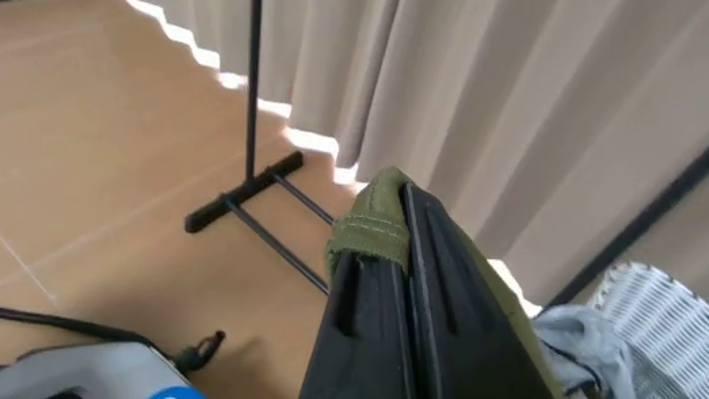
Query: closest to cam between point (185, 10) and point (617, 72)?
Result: Point (617, 72).
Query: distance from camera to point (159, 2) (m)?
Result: 1.4 m.
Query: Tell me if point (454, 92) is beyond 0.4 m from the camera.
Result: Yes.
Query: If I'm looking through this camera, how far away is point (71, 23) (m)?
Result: 1.5 m.
